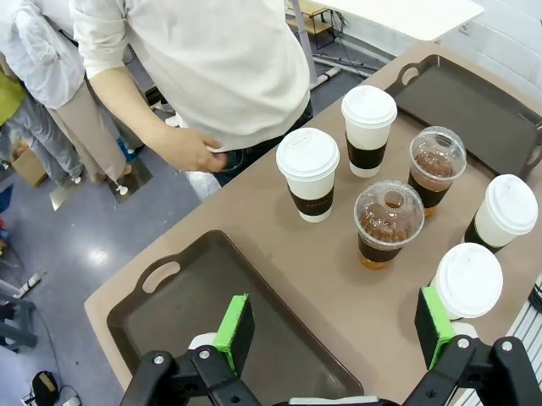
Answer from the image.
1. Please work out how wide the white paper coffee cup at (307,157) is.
About 8.0cm, judging by the image.
